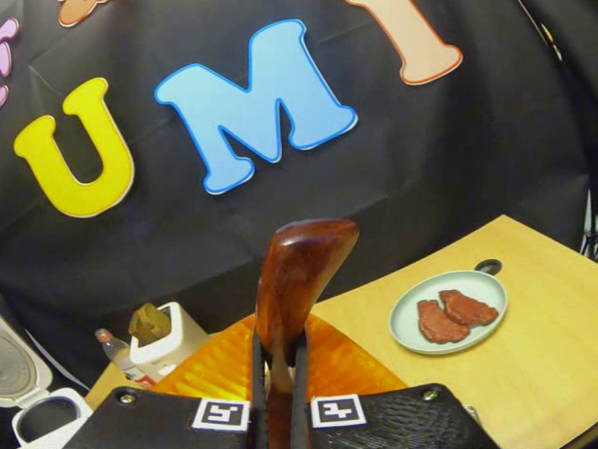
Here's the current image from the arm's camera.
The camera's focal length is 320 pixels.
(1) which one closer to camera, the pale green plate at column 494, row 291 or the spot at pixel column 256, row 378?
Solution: the spot at pixel column 256, row 378
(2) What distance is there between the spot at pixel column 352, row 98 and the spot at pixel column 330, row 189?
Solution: 8.5 inches
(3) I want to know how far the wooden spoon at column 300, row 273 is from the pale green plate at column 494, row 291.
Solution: 18.8 inches
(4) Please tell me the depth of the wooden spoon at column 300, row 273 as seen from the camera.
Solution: 3.6 inches
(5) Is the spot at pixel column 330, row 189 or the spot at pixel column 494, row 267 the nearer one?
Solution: the spot at pixel column 494, row 267
